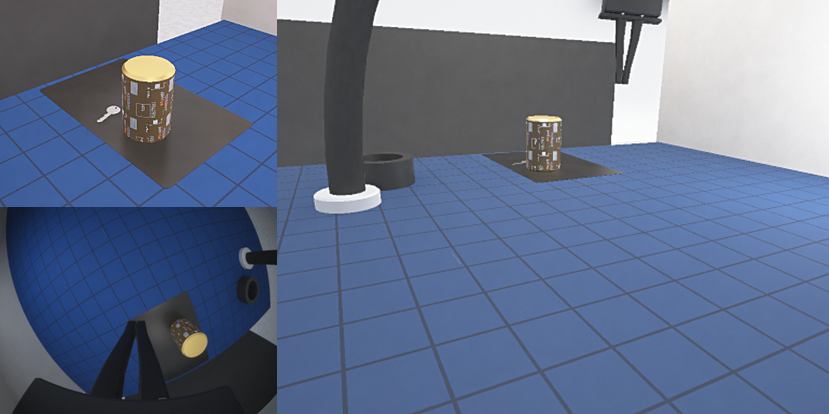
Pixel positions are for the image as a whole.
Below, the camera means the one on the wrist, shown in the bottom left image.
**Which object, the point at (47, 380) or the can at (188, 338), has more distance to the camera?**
The point at (47, 380) is further.

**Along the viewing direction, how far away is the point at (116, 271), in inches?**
12.0 in.

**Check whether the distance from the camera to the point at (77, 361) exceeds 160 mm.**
Yes.

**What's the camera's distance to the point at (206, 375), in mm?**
It's 581 mm away.

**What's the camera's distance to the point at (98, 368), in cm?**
The camera is 39.3 cm from the point at (98, 368).

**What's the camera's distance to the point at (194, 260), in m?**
It's roughly 0.299 m from the lens.

